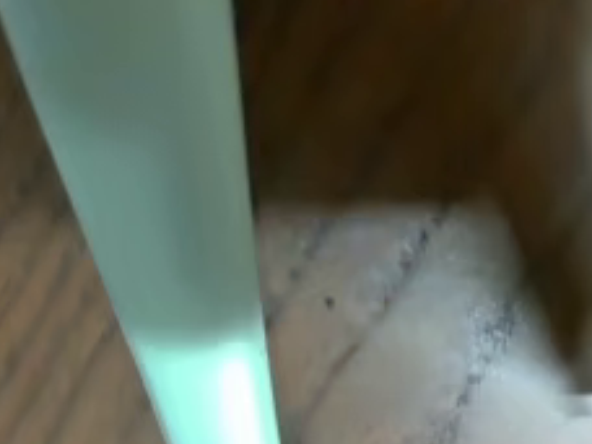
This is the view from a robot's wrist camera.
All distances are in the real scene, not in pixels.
Based on this photo, what's the distance between point x=546, y=377 and point x=302, y=50? 5.2 cm
Based on this photo, what's the distance between point x=81, y=229 and point x=203, y=312? 1.6 cm
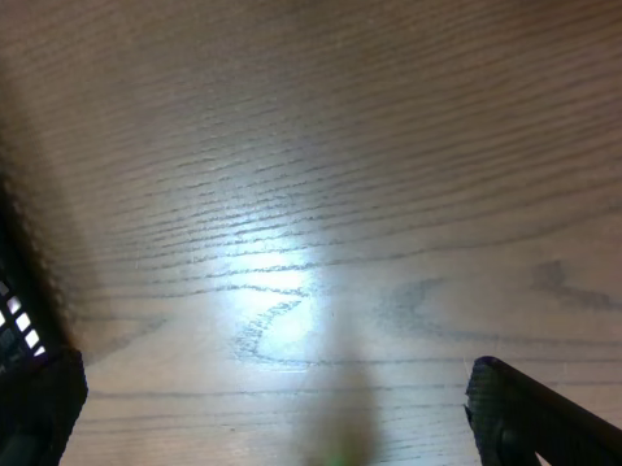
Based on this photo, what's the distance between point x=249, y=33 and point x=405, y=199? 10.6 cm
Based on this photo, what's the distance between point x=22, y=110 and point x=485, y=178? 23.2 cm
